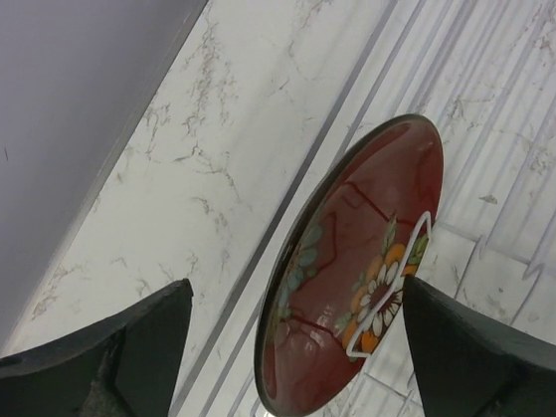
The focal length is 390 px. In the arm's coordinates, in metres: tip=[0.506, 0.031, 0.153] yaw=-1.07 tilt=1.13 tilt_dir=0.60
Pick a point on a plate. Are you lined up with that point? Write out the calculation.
Plate: at (341, 254)
Where the gripper would land if it went straight down: (304, 293)
Error right in the image: about 0.015 m
Error up in the image: about 0.019 m
Image right, in the arm's axes = (cos(yaw), sin(yaw)) = (cos(-1.07), sin(-1.07)) = (0.480, -0.877)
Image up, in the arm's axes = (-sin(yaw), cos(yaw)) = (0.877, 0.480)
Move = error right * image right + error up * image up = 0.015 * (0.480, -0.877) + 0.019 * (0.877, 0.480) = (0.024, -0.004) m
Target = tip + move = (0.506, 0.031) + (0.024, -0.004) = (0.530, 0.027) m
Length of the move = sqrt(0.024^2 + (-0.004)^2) = 0.024 m
Lined up (within 0.02 m)? 0.024 >= 0.02, so no
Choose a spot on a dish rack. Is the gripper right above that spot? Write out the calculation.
Dish rack: at (509, 77)
Where the gripper would land if it went straight down: (304, 293)
Error right in the image: about 0.132 m
Error up in the image: about 0.165 m
Image right, in the arm's axes = (cos(yaw), sin(yaw)) = (cos(-1.07), sin(-1.07)) = (0.480, -0.877)
Image up, in the arm's axes = (-sin(yaw), cos(yaw)) = (0.877, 0.480)
Move = error right * image right + error up * image up = 0.132 * (0.480, -0.877) + 0.165 * (0.877, 0.480) = (0.208, -0.037) m
Target = tip + move = (0.506, 0.031) + (0.208, -0.037) = (0.714, -0.006) m
Length of the move = sqrt(0.208^2 + (-0.037)^2) = 0.211 m
Lined up (within 0.02 m)? 0.211 >= 0.02, so no
